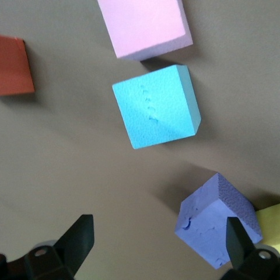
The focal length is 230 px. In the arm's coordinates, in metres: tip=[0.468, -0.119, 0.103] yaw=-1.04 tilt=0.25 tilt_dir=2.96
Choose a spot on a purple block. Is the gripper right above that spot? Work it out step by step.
Purple block: at (211, 218)
Where the gripper would land: (181, 169)
Gap right in the picture ≈ 0.037 m
Gap up in the picture ≈ -0.025 m
Picture right, in the arm's axes = (cos(yaw), sin(yaw)) = (cos(-1.04), sin(-1.04)) = (0.506, -0.862)
Picture up, in the arm's axes = (-sin(yaw), cos(yaw)) = (0.862, 0.506)
Move = gap right × picture right + gap up × picture up = 0.037 × (0.506, -0.862) + (-0.025) × (0.862, 0.506) = (-0.003, -0.045) m
Target = tip + move = (0.468, -0.119) + (-0.003, -0.045) = (0.465, -0.164) m
Distance to move = √((-0.003)² + (-0.045)²) = 0.045 m
Lined up (within 0.02 m)? 0.045 ≥ 0.02, so no
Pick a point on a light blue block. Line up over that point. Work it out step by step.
Light blue block: at (155, 108)
Where the gripper would land: (181, 169)
Gap right in the picture ≈ -0.012 m
Gap up in the picture ≈ 0.080 m
Picture right, in the arm's axes = (cos(yaw), sin(yaw)) = (cos(-1.04), sin(-1.04)) = (0.506, -0.862)
Picture up, in the arm's axes = (-sin(yaw), cos(yaw)) = (0.862, 0.506)
Move = gap right × picture right + gap up × picture up = -0.012 × (0.506, -0.862) + 0.080 × (0.862, 0.506) = (0.063, 0.051) m
Target = tip + move = (0.468, -0.119) + (0.063, 0.051) = (0.531, -0.068) m
Distance to move = √(0.063² + 0.051²) = 0.081 m
Lined up before the move (within 0.02 m)? 0.081 ≥ 0.02, so no
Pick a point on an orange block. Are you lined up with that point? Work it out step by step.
Orange block: at (6, 64)
Where the gripper would land: (181, 169)
Gap right in the picture ≈ -0.180 m
Gap up in the picture ≈ 0.122 m
Picture right, in the arm's axes = (cos(yaw), sin(yaw)) = (cos(-1.04), sin(-1.04)) = (0.506, -0.862)
Picture up, in the arm's axes = (-sin(yaw), cos(yaw)) = (0.862, 0.506)
Move = gap right × picture right + gap up × picture up = -0.180 × (0.506, -0.862) + 0.122 × (0.862, 0.506) = (0.014, 0.217) m
Target = tip + move = (0.468, -0.119) + (0.014, 0.217) = (0.482, 0.098) m
Distance to move = √(0.014² + 0.217²) = 0.217 m
Lined up (within 0.02 m)? 0.217 ≥ 0.02, so no
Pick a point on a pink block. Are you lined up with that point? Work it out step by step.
Pink block: at (143, 26)
Where the gripper would land: (181, 169)
Gap right in the picture ≈ -0.019 m
Gap up in the picture ≈ 0.143 m
Picture right, in the arm's axes = (cos(yaw), sin(yaw)) = (cos(-1.04), sin(-1.04)) = (0.506, -0.862)
Picture up, in the arm's axes = (-sin(yaw), cos(yaw)) = (0.862, 0.506)
Move = gap right × picture right + gap up × picture up = -0.019 × (0.506, -0.862) + 0.143 × (0.862, 0.506) = (0.114, 0.089) m
Target = tip + move = (0.468, -0.119) + (0.114, 0.089) = (0.582, -0.030) m
Distance to move = √(0.114² + 0.089²) = 0.145 m
Lined up (within 0.02 m)? 0.145 ≥ 0.02, so no
